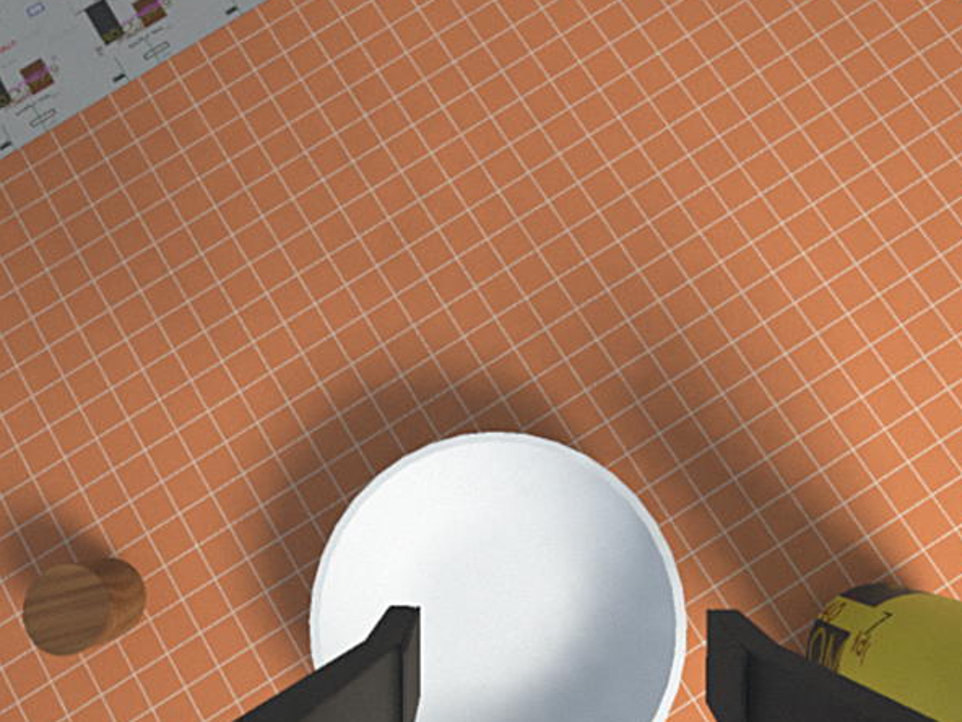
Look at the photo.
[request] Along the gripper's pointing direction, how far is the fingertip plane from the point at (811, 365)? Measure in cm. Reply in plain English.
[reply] The point at (811, 365) lies ahead of the gripper tips, along the gripper axis, by 12.8 cm.
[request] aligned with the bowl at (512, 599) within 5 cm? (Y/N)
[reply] Y.
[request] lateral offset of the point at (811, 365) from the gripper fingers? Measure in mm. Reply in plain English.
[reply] The side-to-side move that centers the gripper on the point at (811, 365) is 100 mm to the right.
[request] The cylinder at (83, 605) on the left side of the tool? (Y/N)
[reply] Y.
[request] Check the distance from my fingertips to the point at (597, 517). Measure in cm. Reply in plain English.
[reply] From the fingertips, the distance to the point at (597, 517) comes to 10.9 cm.
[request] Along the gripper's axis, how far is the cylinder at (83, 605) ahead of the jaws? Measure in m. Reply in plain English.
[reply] The cylinder at (83, 605) lies ahead of the gripper tips, along the gripper axis, by 0.093 m.
